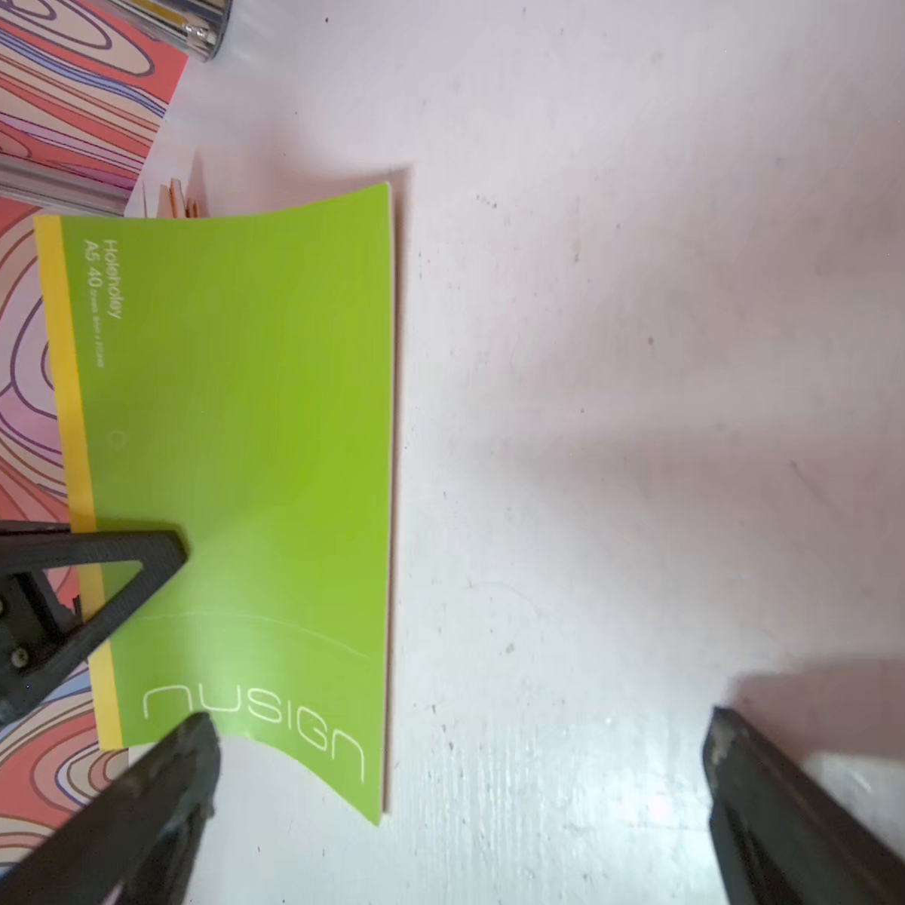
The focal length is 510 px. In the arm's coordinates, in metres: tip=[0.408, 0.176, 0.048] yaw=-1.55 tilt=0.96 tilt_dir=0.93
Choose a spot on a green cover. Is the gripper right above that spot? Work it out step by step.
Green cover: at (227, 356)
Going straight down, the gripper lands at: (589, 690)
Error right in the picture ≈ -0.157 m
Error up in the picture ≈ 0.095 m
Picture right, in the arm's axes = (cos(yaw), sin(yaw)) = (cos(-1.55), sin(-1.55)) = (0.021, -1.000)
Picture up, in the arm's axes = (-sin(yaw), cos(yaw)) = (1.000, 0.021)
Move = error right × picture right + error up × picture up = -0.157 × (0.021, -1.000) + 0.095 × (1.000, 0.021) = (0.092, 0.159) m
Goal = tip + move = (0.408, 0.176) + (0.092, 0.159) = (0.500, 0.335) m
Distance to move = √(0.092² + 0.159²) = 0.184 m
Lined up (within 0.02 m)? 0.184 ≥ 0.02, so no
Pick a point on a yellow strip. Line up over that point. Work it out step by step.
Yellow strip: at (61, 388)
Going straight down, the gripper lands at: (589, 690)
Error right in the picture ≈ -0.200 m
Error up in the picture ≈ 0.081 m
Picture right, in the arm's axes = (cos(yaw), sin(yaw)) = (cos(-1.55), sin(-1.55)) = (0.021, -1.000)
Picture up, in the arm's axes = (-sin(yaw), cos(yaw)) = (1.000, 0.021)
Move = error right × picture right + error up × picture up = -0.200 × (0.021, -1.000) + 0.081 × (1.000, 0.021) = (0.077, 0.202) m
Goal = tip + move = (0.408, 0.176) + (0.077, 0.202) = (0.485, 0.378) m
Distance to move = √(0.077² + 0.202²) = 0.216 m
Already lined up (within 0.02 m)? 0.216 ≥ 0.02, so no
